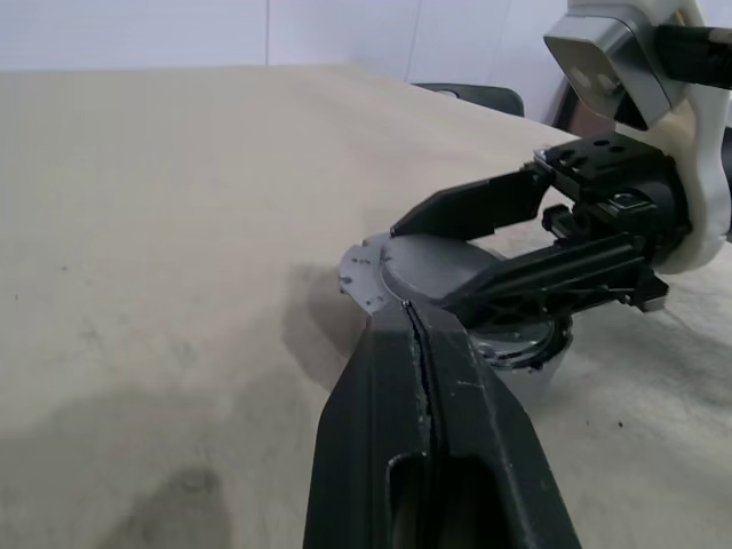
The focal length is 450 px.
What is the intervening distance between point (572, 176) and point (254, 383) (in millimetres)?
147

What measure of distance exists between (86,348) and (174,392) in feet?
0.151

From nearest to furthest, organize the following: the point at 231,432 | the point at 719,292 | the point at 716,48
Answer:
the point at 716,48 < the point at 231,432 < the point at 719,292

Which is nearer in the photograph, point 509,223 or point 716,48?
point 716,48

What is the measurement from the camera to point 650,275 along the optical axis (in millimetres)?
149

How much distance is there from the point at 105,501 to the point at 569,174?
19.4 cm

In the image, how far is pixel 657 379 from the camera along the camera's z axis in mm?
208

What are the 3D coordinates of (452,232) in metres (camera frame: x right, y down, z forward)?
(0.039, -0.020, 0.205)

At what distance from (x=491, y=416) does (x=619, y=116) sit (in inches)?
5.27

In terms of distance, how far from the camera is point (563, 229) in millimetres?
182

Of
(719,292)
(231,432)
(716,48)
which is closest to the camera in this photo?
(716,48)

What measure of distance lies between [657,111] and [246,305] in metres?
0.178

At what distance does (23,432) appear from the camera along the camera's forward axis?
0.147m

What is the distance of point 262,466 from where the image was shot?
147 millimetres

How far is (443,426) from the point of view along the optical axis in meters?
0.061

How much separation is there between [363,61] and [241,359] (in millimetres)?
774

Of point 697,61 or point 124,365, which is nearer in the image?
point 697,61

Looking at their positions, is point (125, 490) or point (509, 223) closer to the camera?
point (125, 490)

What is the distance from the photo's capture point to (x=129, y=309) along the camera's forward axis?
0.663 ft

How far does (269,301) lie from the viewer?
218mm

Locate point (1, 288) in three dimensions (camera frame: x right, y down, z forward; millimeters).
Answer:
(-166, 5, 203)

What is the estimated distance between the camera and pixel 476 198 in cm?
19.8

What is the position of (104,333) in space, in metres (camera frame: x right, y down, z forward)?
(-0.110, 0.024, 0.188)
